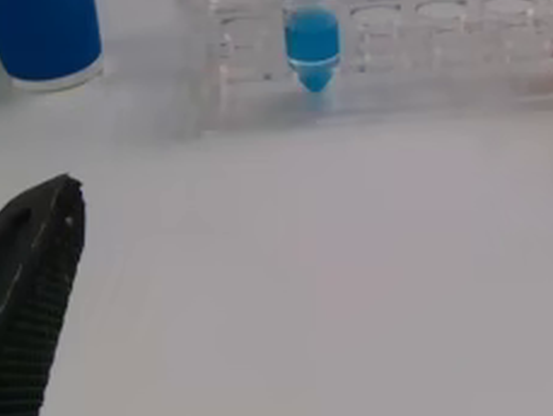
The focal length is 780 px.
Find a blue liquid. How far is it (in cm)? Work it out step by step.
Pixel: (312, 44)
Endpoints: (312, 8), (312, 90)
Size in the image = 90 - 8 = 82 px
Physical size ≈ 4.2 cm
Distance = focal length · physical size / size in the image = 780 · 4.2 / 82 = 40.0 cm
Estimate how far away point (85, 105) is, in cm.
44.7
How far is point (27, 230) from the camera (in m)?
0.101
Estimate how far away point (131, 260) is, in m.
0.344
